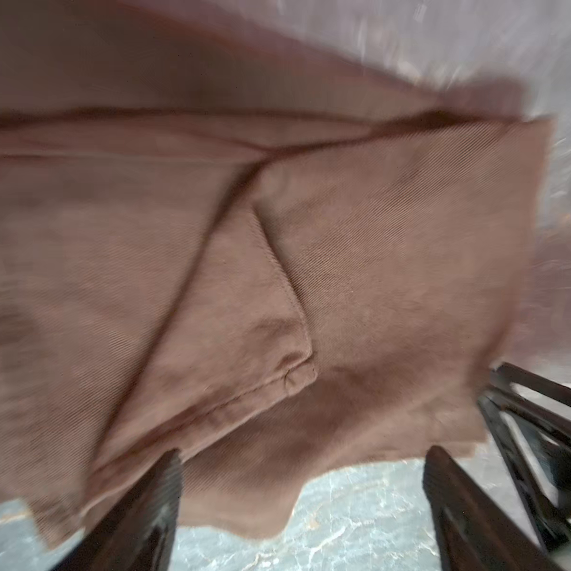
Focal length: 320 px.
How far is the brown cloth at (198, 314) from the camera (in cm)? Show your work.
True size: about 24.5 cm
Edges: (192, 524), (206, 44)
Size in the image = sqrt((206 - 192)^2 + (524 - 44)^2) = 480 px
Depth = focal length * true size / size in the image = 320 * 24.5 / 480 = 16.3 cm
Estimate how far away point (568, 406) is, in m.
0.216
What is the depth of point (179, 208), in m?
0.163
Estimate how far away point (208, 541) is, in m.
0.234
